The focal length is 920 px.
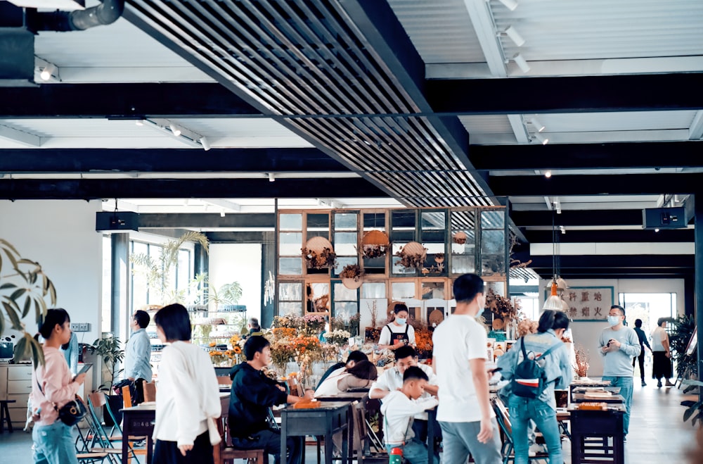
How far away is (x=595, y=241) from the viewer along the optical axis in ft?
70.6

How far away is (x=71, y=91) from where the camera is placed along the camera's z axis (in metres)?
7.83

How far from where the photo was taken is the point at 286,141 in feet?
36.0

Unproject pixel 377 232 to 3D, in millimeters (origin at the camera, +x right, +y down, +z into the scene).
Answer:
(412, 0, 14406)

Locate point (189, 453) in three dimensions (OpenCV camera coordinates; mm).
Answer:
(-937, 1280, 5332)

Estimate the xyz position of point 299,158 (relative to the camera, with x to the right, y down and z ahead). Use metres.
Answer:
(-0.62, -0.87, 10.97)

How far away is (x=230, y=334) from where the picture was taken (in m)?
18.2

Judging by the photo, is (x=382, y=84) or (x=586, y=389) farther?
(x=586, y=389)

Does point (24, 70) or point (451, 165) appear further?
point (451, 165)

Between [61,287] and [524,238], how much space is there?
10.4 meters

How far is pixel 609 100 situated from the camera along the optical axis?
736 centimetres

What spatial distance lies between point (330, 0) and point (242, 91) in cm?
173

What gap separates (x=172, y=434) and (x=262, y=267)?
19886 millimetres

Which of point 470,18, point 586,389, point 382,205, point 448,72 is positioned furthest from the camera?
point 382,205

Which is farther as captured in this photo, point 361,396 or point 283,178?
point 283,178

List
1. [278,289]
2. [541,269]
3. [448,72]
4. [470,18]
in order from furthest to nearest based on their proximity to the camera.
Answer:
[541,269], [278,289], [448,72], [470,18]

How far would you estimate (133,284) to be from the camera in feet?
66.2

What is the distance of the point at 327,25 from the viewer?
17.1 feet

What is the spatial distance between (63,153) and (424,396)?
5.84 m

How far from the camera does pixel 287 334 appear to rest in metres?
10.5

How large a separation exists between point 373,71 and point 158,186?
799cm

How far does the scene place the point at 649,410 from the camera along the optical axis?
16328 mm

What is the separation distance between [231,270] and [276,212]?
35.8 ft
